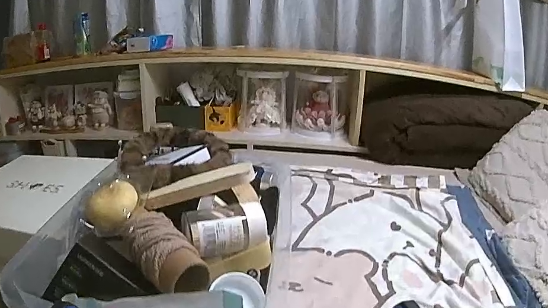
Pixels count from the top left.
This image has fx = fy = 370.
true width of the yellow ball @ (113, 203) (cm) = 6
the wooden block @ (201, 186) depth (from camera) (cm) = 40
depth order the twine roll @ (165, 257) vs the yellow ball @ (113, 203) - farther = yellow ball
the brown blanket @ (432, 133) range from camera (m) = 0.94
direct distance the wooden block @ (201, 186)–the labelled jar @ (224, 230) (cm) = 7
